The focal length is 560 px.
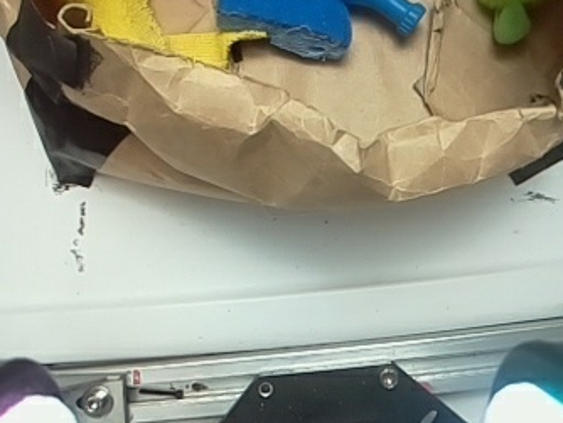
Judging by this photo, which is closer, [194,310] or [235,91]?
[235,91]

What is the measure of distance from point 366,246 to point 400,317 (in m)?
0.04

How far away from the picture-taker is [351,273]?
0.920ft

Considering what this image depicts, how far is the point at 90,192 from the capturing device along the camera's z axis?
280mm

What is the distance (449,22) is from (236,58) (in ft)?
0.37

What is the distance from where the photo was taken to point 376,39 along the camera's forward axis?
29.7cm

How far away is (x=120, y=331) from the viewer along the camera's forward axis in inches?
10.84

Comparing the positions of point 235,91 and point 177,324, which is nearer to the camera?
point 235,91

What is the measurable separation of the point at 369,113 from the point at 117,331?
0.562 feet

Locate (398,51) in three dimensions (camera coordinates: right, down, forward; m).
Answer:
(0.063, -0.085, 0.295)

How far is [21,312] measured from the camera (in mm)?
274

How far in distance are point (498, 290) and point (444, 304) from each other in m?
0.03

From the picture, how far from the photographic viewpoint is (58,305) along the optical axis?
0.903 ft

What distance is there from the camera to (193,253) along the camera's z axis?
0.916 ft

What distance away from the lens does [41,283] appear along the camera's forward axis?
27.6 cm

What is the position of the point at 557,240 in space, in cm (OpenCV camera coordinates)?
(13.9, 1.5, 28.1)

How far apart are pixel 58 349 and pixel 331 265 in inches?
5.63

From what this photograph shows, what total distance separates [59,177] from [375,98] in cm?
16.9

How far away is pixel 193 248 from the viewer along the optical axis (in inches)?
10.99

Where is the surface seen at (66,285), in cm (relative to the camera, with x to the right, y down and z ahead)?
(-10.8, 3.8, 27.7)
